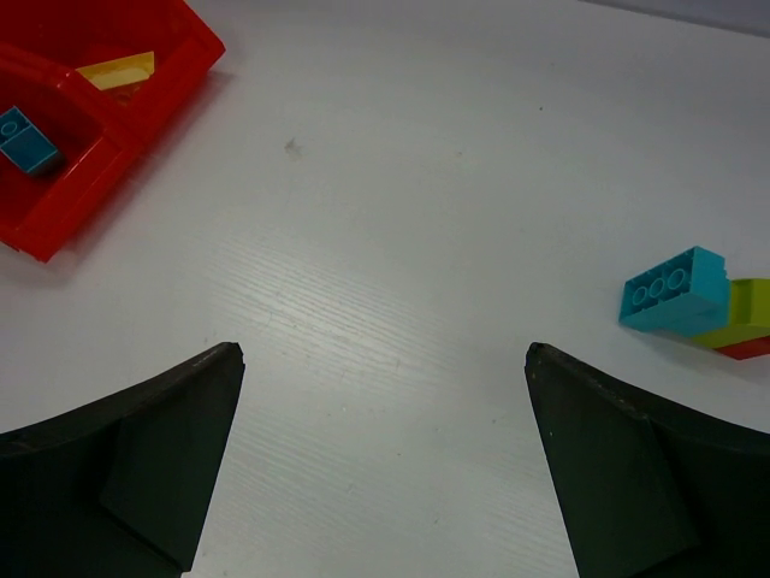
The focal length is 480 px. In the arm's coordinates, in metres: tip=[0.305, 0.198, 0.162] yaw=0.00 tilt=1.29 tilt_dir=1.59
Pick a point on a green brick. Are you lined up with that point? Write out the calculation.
Green brick: at (750, 294)
Where the gripper would land, going straight down: (402, 431)
Error right in the image: about 0.203 m
Error up in the image: about 0.065 m
Image right, in the arm's axes = (cos(yaw), sin(yaw)) = (cos(0.00), sin(0.00)) = (1.000, 0.000)
Image up, in the arm's axes = (-sin(yaw), cos(yaw)) = (0.000, 1.000)
Move = error right * image right + error up * image up = 0.203 * (1.000, 0.000) + 0.065 * (0.000, 1.000) = (0.203, 0.065) m
Goal = tip + move = (0.305, 0.198) + (0.203, 0.065) = (0.508, 0.263) m
Distance to move = sqrt(0.203^2 + 0.065^2) = 0.213 m
Lined up (within 0.02 m)? 0.213 >= 0.02, so no
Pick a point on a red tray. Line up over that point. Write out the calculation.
Red tray: at (100, 131)
Where the gripper would land, going straight down: (402, 431)
Error right in the image: about -0.229 m
Error up in the image: about 0.220 m
Image right, in the arm's axes = (cos(yaw), sin(yaw)) = (cos(0.00), sin(0.00)) = (1.000, 0.000)
Image up, in the arm's axes = (-sin(yaw), cos(yaw)) = (0.000, 1.000)
Move = error right * image right + error up * image up = -0.229 * (1.000, 0.000) + 0.220 * (0.000, 1.000) = (-0.229, 0.220) m
Goal = tip + move = (0.305, 0.198) + (-0.229, 0.220) = (0.076, 0.418) m
Distance to move = sqrt((-0.229)^2 + 0.220^2) = 0.318 m
Lined up to begin with (within 0.02 m)? 0.318 >= 0.02, so no
